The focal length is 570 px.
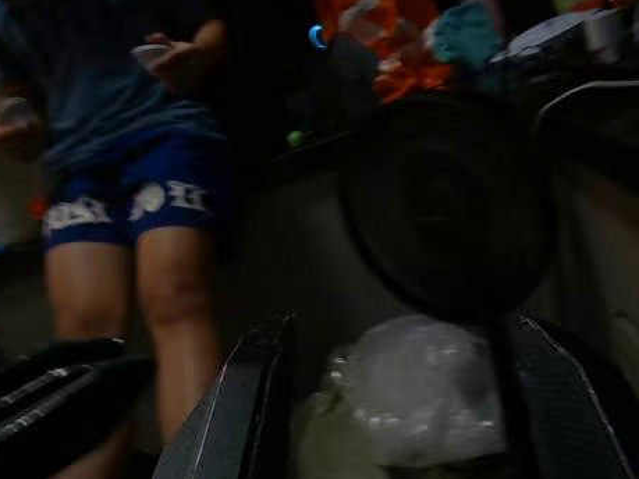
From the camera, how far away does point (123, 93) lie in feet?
3.561

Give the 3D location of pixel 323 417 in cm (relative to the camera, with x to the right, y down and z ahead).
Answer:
(0.7, 27.6, 87.2)

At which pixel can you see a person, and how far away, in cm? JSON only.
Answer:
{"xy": [124, 166], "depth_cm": 105.1}

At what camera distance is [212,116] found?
110.3 centimetres

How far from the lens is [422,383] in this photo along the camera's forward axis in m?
0.797

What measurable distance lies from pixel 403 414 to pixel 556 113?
442 mm

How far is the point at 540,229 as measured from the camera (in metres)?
0.710

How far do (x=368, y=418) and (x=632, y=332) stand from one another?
0.368m

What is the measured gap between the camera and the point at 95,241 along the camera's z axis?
1.017m

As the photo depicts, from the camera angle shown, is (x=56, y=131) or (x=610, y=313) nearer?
(x=610, y=313)

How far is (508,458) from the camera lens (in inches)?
28.19

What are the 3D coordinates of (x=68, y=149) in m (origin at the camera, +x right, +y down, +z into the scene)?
(-0.467, -0.167, 1.095)

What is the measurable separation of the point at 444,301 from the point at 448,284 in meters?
0.028

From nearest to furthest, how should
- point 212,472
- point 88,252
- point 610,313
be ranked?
point 212,472 < point 610,313 < point 88,252

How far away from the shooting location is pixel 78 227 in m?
1.026

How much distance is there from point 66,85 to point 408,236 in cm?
71.4

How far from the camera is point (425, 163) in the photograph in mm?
794

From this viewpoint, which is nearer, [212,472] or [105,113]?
[212,472]
